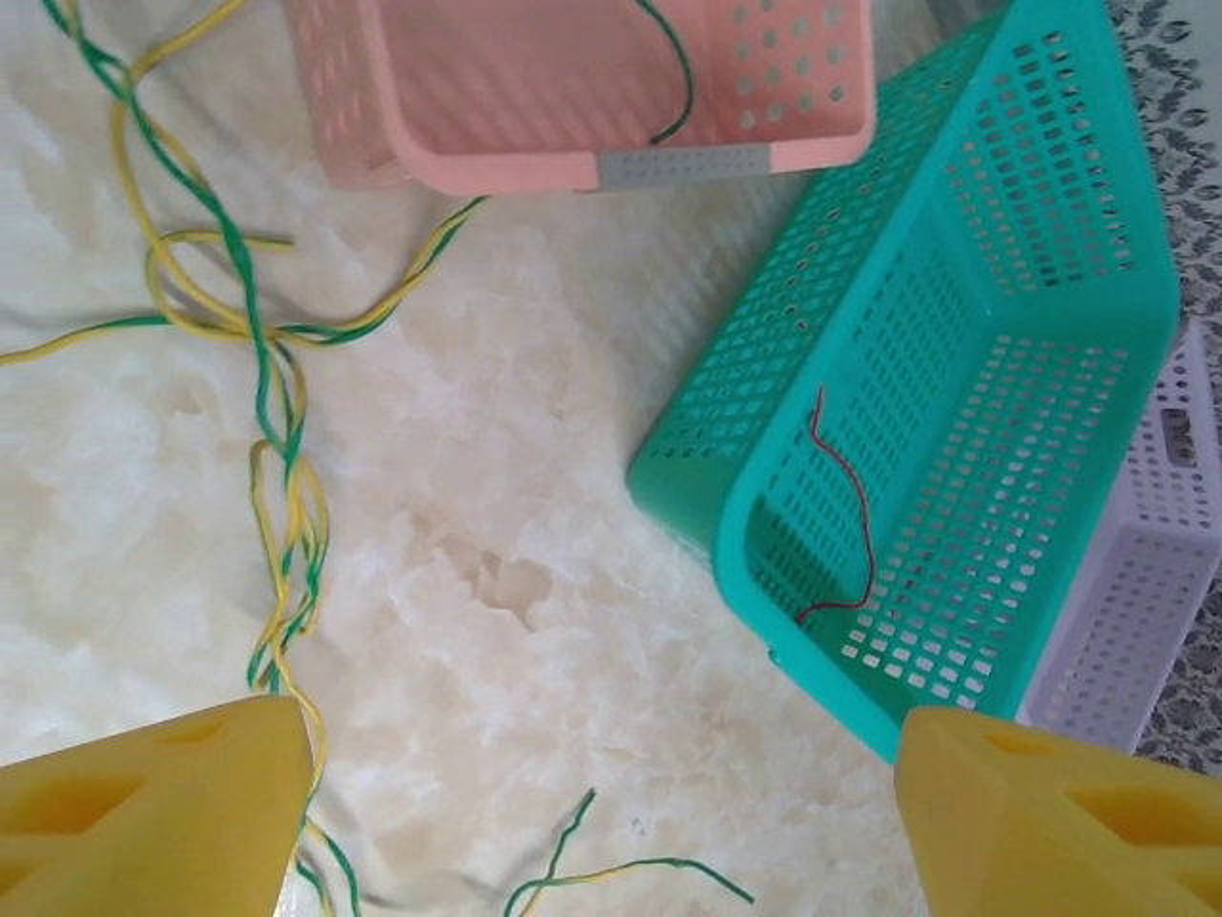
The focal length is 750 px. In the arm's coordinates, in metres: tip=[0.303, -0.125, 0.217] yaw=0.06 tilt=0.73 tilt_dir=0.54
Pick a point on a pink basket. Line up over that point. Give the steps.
Pink basket: at (464, 96)
Spot straight below the gripper: (226, 497)
Error right in the image ≈ 0.091 m
Error up in the image ≈ 0.146 m
Image right, in the arm's axes = (cos(yaw), sin(yaw)) = (cos(0.06), sin(0.06)) = (0.998, 0.060)
Image up, in the arm's axes = (-sin(yaw), cos(yaw)) = (-0.060, 0.998)
Move = error right × image right + error up × image up = 0.091 × (0.998, 0.060) + 0.146 × (-0.060, 0.998) = (0.082, 0.151) m
New position = tip + move = (0.303, -0.125) + (0.082, 0.151) = (0.385, 0.026) m
Length of the move = √(0.082² + 0.151²) = 0.172 m
Lined up before moving (within 0.02 m)? 0.172 ≥ 0.02, so no
